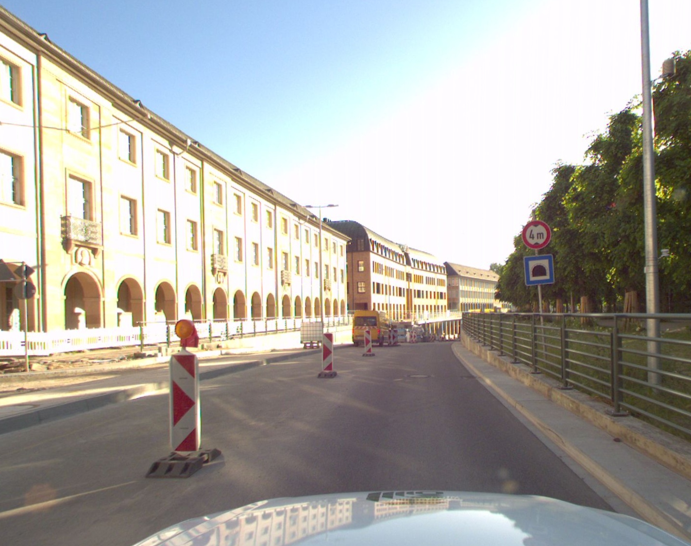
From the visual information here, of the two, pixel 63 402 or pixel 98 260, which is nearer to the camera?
pixel 63 402

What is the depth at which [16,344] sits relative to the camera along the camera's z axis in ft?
65.5

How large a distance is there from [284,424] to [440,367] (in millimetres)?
8713

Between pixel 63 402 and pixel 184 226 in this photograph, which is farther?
pixel 184 226

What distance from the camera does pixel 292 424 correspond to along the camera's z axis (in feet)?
22.5

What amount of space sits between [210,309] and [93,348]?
40.2 ft

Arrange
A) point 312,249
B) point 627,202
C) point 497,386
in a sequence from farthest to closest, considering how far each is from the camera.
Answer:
point 312,249 > point 627,202 > point 497,386

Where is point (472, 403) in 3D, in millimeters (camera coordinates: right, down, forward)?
(2289, 2308, 8080)

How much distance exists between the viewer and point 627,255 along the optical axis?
16722 millimetres

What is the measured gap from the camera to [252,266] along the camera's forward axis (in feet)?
144

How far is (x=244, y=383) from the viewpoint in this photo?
37.4ft

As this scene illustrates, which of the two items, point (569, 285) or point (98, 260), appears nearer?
point (98, 260)

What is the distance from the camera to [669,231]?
14.4 m

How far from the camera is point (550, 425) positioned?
5696mm

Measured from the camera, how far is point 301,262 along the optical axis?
56310 mm

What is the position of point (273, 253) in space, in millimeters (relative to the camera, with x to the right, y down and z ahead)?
(-6992, -1761, 48670)

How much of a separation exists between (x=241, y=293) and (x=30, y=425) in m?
35.0

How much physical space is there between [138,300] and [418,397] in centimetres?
2352

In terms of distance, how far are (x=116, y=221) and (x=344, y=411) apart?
910 inches

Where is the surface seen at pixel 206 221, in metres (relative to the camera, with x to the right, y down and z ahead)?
(-9.91, -3.57, 36.13)

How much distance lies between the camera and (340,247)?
71.2 meters

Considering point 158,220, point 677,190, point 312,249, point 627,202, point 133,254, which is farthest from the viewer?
point 312,249

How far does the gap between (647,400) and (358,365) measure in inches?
438
